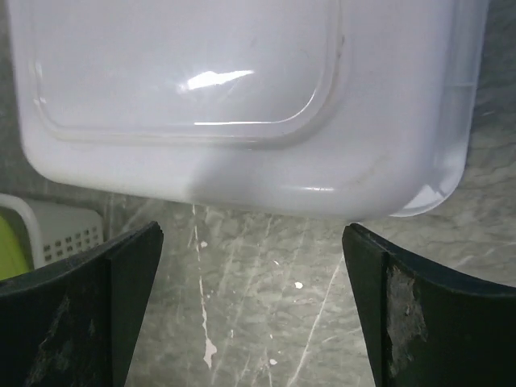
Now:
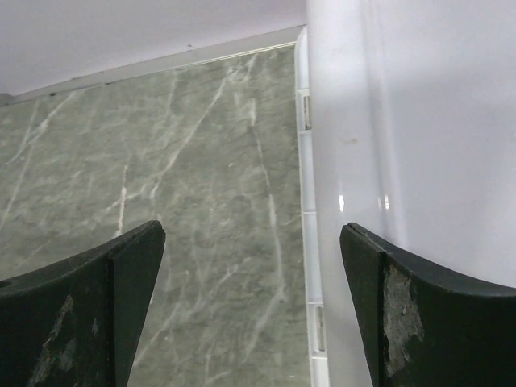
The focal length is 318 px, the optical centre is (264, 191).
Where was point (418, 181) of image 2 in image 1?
out of view
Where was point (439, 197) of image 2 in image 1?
out of view
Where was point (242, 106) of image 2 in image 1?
out of view
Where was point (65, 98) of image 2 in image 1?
out of view
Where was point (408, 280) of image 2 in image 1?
on the gripper
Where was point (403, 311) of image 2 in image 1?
on the gripper
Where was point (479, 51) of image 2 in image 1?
out of view
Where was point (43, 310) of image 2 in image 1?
on the gripper
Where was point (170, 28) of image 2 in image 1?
out of view
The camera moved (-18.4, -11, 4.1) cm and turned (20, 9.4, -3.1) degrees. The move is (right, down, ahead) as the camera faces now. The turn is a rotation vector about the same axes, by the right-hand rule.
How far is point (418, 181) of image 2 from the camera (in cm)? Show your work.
In image 1: out of view, so can't triangulate
Estimated depth ≈ 15.9 cm
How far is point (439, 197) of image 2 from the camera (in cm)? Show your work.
In image 1: out of view, so can't triangulate
Estimated depth ≈ 15.6 cm
